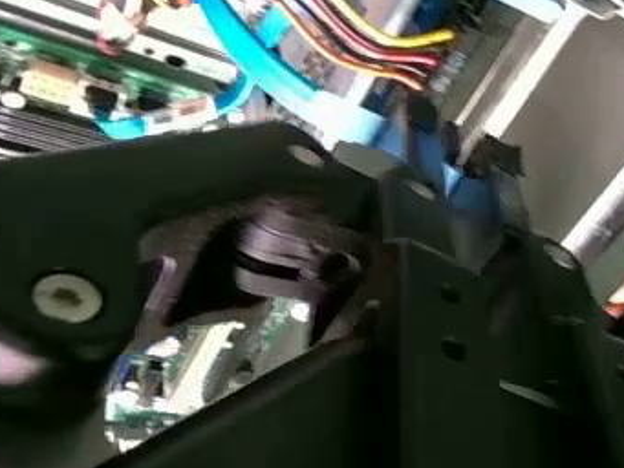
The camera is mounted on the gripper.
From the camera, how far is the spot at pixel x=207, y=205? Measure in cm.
About 9.2 cm

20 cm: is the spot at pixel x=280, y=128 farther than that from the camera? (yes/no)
No

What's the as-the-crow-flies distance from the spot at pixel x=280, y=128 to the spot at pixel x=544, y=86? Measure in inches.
About 7.5 in

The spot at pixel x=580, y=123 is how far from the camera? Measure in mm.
About 247 mm

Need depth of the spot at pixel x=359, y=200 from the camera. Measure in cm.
About 11.1 cm

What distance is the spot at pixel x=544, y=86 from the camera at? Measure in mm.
About 273 mm

